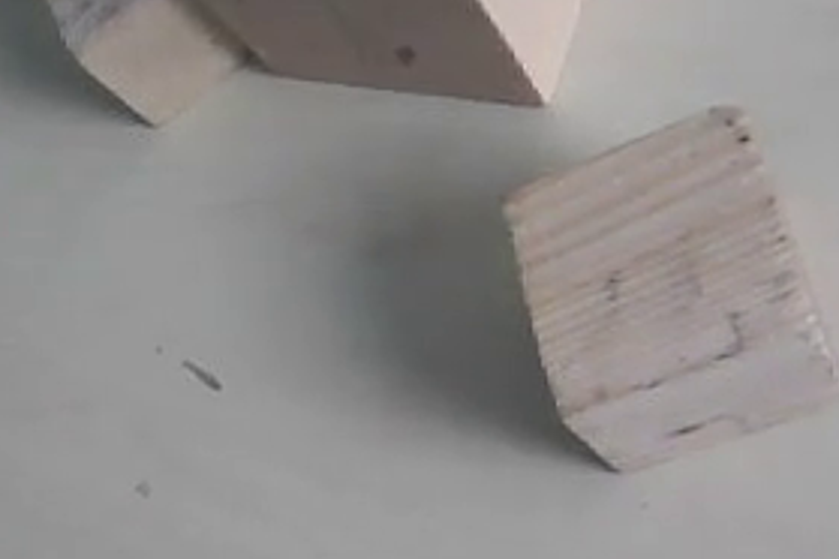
The width of the small cube at column 678, row 329 is 5 cm.
The small cube at column 678, row 329 has a depth from the camera of 28 cm.
